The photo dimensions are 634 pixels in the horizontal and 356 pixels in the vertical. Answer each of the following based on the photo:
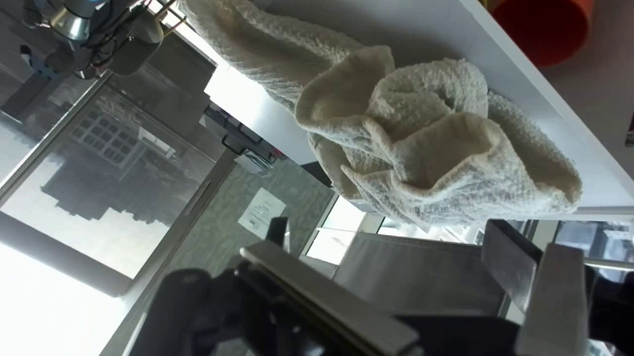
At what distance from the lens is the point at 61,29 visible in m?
1.393

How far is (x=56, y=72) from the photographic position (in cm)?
150.9

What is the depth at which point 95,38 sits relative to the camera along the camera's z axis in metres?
1.550

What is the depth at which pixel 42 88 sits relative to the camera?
150.2 centimetres

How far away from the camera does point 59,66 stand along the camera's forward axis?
1.513 m

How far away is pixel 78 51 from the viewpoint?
1530 mm

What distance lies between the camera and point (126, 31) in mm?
1775
